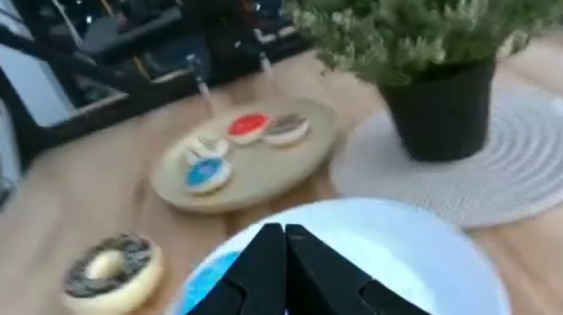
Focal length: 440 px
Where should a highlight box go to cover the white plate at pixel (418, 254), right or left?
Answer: right
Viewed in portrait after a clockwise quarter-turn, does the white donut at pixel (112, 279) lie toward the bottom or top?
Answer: top
